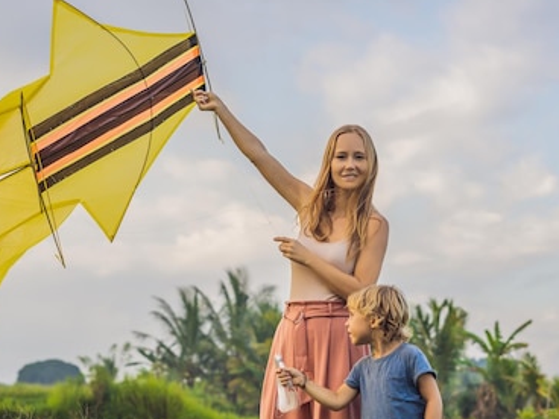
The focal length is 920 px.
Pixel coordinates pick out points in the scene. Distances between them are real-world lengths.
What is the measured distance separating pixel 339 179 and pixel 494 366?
3142 centimetres

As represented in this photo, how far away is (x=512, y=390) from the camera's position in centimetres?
3357

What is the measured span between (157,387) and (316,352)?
1549 centimetres

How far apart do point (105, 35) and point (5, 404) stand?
13.2 meters

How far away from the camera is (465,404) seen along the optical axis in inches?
1432

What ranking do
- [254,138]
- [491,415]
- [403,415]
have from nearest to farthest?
1. [403,415]
2. [254,138]
3. [491,415]

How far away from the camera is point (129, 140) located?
4844mm

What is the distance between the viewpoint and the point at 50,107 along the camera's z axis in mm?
4646

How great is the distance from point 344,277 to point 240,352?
3161 cm

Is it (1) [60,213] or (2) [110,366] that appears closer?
(1) [60,213]

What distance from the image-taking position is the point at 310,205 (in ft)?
13.2

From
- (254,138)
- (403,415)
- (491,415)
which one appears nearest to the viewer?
(403,415)

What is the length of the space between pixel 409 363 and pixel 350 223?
695 mm

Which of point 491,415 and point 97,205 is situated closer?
point 97,205

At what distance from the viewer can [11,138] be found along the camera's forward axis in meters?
4.57

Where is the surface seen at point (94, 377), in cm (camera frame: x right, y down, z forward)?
(-372, 339, 1859)

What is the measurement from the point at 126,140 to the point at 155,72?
1.28ft

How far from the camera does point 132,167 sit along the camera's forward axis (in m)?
4.85

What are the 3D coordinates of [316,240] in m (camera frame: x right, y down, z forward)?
(0.16, 0.13, 3.96)

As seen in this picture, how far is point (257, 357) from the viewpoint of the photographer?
3390 cm

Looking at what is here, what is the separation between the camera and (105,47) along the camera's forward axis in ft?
15.7

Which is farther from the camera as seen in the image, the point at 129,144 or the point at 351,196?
the point at 129,144

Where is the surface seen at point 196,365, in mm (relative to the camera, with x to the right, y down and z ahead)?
(-3331, 6274, 37000)
